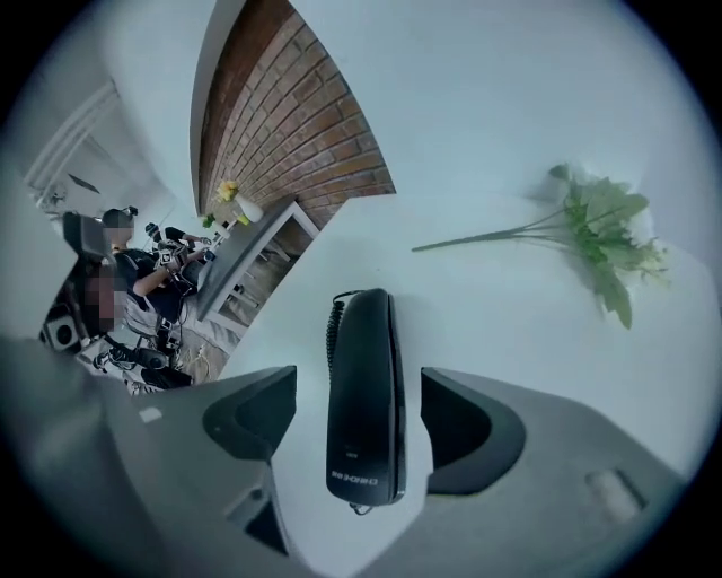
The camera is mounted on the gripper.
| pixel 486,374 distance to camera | 5.0 inches |
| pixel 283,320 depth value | 11.9 inches |
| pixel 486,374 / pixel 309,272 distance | 13.1 inches |
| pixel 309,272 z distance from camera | 13.6 inches |
